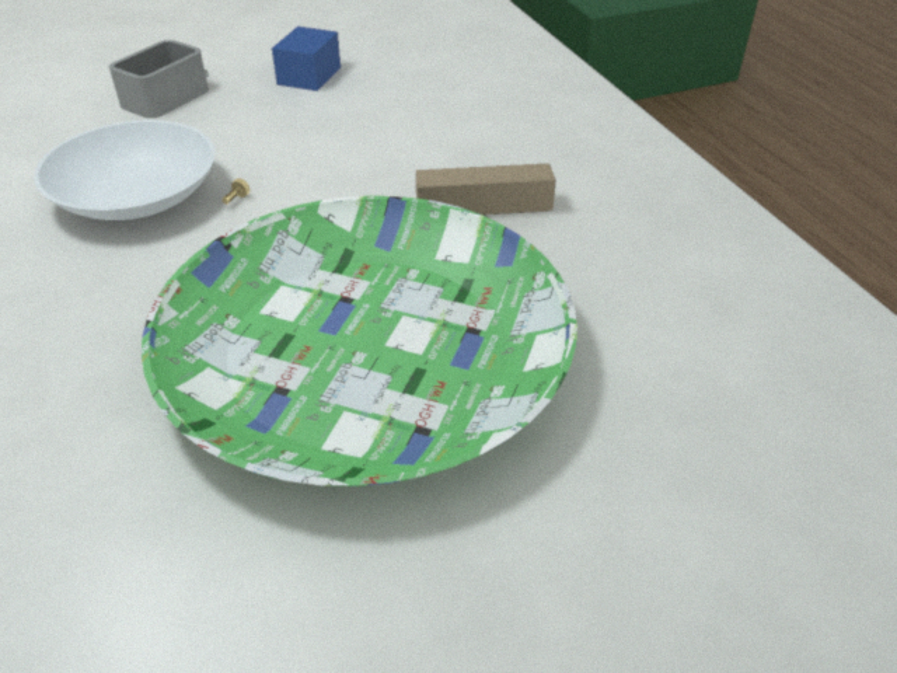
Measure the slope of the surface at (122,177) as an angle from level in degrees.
1
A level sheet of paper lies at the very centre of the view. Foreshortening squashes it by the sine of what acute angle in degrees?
42
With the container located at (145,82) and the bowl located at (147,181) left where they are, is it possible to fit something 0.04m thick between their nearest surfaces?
Yes
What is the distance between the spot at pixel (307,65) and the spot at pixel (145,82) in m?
0.14
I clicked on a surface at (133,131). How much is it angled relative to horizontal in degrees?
57
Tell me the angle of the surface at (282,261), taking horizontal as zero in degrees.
28
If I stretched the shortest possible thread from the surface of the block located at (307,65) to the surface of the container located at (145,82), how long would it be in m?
0.06
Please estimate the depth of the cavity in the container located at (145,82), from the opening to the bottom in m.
0.03
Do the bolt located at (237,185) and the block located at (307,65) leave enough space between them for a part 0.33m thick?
No
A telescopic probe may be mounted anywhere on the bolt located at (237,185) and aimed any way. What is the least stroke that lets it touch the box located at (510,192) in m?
0.13
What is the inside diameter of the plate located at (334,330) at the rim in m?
0.24
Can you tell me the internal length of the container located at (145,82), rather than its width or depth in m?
0.07
